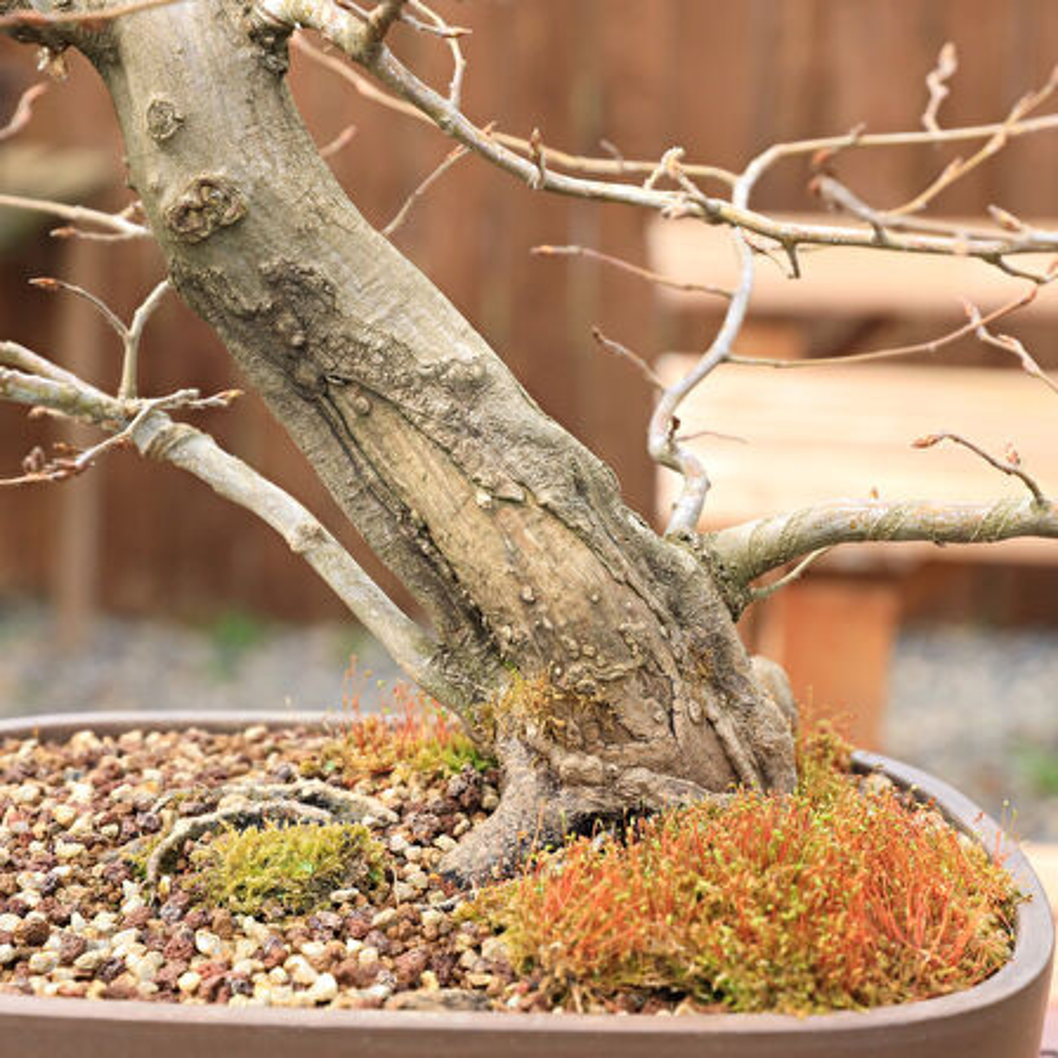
how far between the orange moss clump at (768, 903) and the knot on trunk at (204, 209)
Answer: 23.6 centimeters.
How far back from the lens is the orange moss clump at (768, 903)?
Answer: 57.8 centimeters.
Please tell me how long the orange moss clump at (768, 903) is.
Answer: 14.1 centimeters.
From where this photo was taken, how far away is the knot on trunk at (204, 209)?
Answer: 59.1 centimeters.
